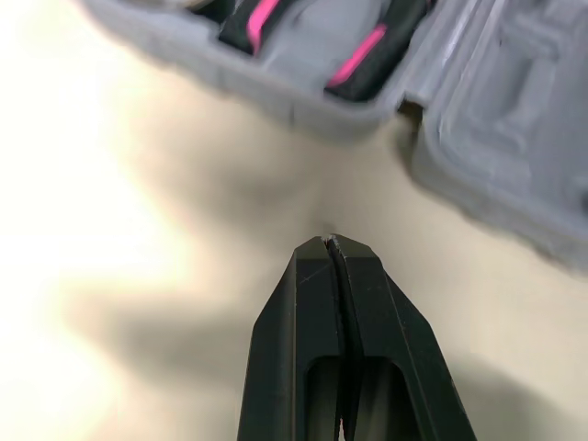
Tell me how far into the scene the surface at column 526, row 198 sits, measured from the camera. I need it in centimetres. About 9.6 centimetres.
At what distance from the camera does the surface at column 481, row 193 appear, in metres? About 0.097 metres.
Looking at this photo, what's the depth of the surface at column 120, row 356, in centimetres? About 9.1 centimetres.
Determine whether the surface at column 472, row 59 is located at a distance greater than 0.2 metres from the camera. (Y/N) N.
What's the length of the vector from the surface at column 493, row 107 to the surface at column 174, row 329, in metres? About 0.121 metres.
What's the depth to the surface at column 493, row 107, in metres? About 0.120 metres.
